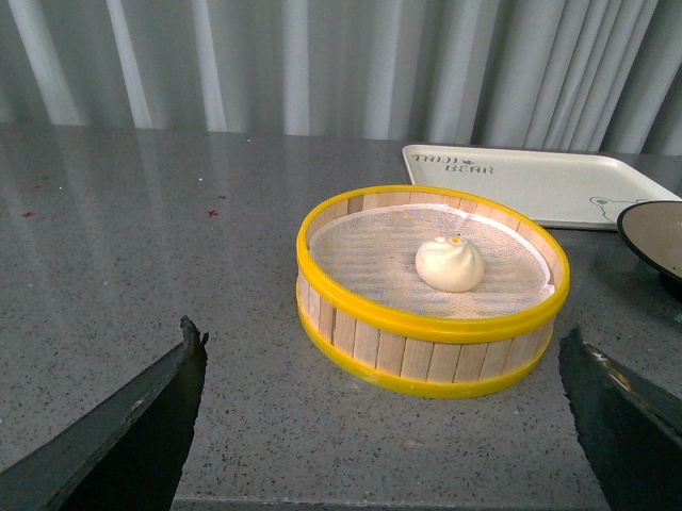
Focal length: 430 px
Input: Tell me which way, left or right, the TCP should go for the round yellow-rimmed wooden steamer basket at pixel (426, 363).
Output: With respect to the fingers, the round yellow-rimmed wooden steamer basket at pixel (426, 363) is located on the right.
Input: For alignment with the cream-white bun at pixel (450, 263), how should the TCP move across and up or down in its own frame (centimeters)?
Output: The in-plane displacement from the gripper axis to the cream-white bun at pixel (450, 263) amounts to 8.0 cm right and 10.3 cm down.
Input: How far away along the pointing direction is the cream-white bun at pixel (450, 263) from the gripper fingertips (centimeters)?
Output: Along the tool axis, the cream-white bun at pixel (450, 263) sits beyond the tool tip by 21.9 cm.
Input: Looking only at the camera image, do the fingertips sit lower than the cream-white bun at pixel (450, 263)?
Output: Yes.
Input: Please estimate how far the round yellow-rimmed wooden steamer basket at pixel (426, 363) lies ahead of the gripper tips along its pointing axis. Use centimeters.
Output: Counting only the direction the gripper points, the round yellow-rimmed wooden steamer basket at pixel (426, 363) is ahead of the jaw tips by 13.1 cm.
